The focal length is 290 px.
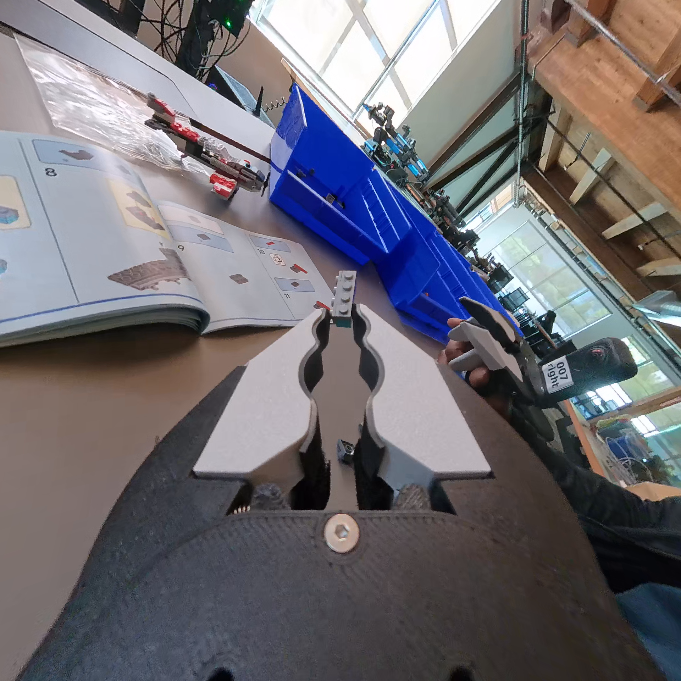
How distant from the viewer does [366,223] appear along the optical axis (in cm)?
54.7

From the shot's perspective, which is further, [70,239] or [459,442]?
[70,239]

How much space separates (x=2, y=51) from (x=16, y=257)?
0.236 meters

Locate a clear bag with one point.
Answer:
[88,99]

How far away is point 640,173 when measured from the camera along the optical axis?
3.578 meters

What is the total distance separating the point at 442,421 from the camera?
2.98 inches

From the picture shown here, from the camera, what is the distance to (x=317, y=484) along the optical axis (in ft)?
0.617

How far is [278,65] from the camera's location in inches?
98.07

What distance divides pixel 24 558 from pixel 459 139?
20.700 ft

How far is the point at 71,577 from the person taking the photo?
102 millimetres

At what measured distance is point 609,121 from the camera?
3618 millimetres

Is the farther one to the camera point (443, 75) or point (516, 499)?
point (443, 75)

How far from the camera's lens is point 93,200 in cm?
16.1

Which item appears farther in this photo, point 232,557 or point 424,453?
point 424,453

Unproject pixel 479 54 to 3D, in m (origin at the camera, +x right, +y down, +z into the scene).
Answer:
(1.771, -3.662, 3.653)

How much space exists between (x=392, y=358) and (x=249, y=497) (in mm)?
59

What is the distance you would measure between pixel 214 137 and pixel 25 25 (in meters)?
0.176

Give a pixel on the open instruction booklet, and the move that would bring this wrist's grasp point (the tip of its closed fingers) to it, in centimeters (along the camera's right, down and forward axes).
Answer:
(110, 236), offset (-12.5, -4.0, 0.3)

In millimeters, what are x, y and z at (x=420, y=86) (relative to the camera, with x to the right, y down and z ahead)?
(1009, -3217, 3622)
